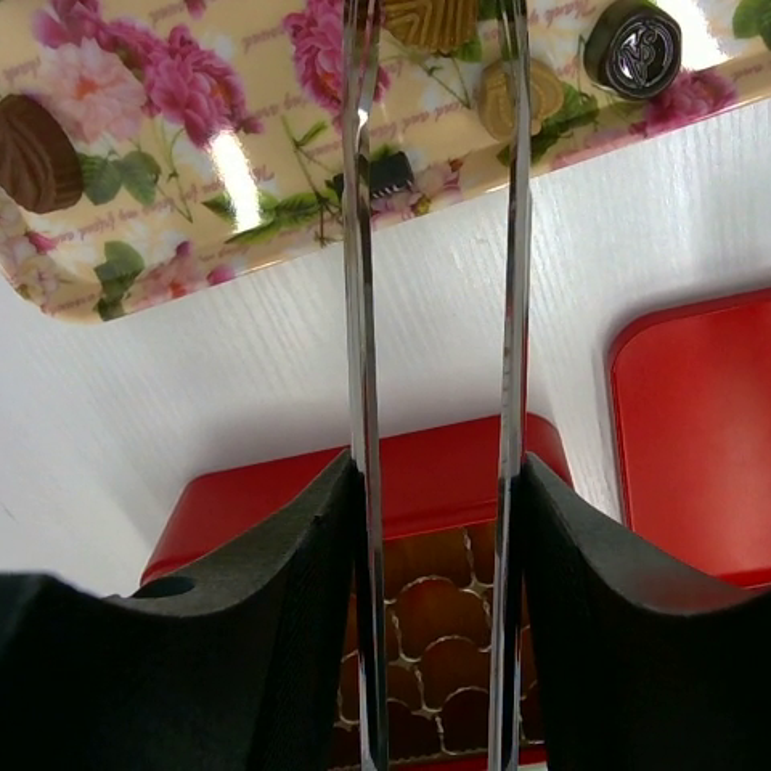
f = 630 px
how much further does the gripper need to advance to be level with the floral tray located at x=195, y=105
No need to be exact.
0.12 m
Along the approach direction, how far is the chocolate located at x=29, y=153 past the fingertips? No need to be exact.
0.10 m
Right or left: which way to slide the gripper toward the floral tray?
left
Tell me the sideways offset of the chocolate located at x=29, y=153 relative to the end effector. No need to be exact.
0.13 m to the left
